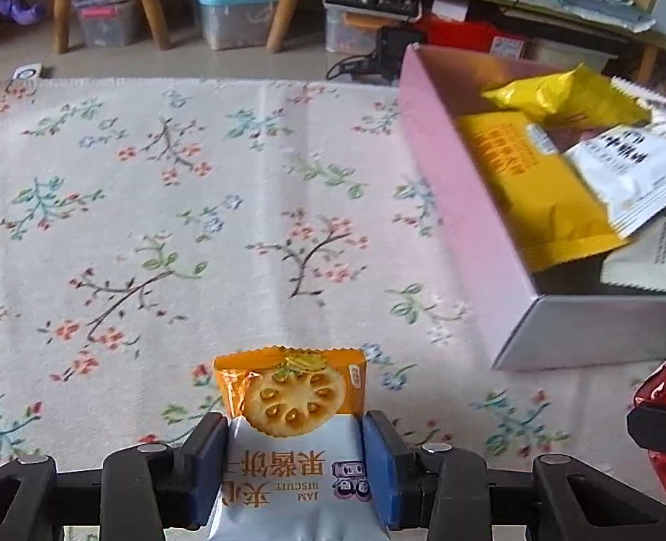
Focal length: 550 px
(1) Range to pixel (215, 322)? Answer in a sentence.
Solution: The camera's distance to pixel (215, 322) comes out to 218 millimeters.
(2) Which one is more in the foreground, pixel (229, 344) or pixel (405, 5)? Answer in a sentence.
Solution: When pixel (229, 344) and pixel (405, 5) are compared by distance to the camera, the closer is pixel (229, 344).
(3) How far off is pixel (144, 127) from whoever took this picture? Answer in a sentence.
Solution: The image puts pixel (144, 127) at a depth of 298 millimeters.
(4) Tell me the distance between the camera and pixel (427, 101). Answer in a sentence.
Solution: Seen from the camera, pixel (427, 101) lies at a depth of 279 millimeters.
